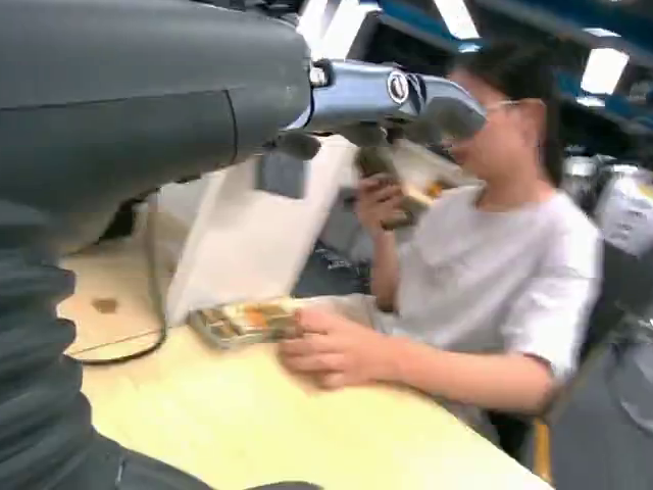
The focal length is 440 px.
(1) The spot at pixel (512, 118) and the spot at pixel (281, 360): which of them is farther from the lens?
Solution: the spot at pixel (512, 118)
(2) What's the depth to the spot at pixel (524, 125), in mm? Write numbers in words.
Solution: six hundred twelve millimetres
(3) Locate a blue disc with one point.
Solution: can't see any blue disc
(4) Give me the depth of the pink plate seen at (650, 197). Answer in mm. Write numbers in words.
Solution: not visible
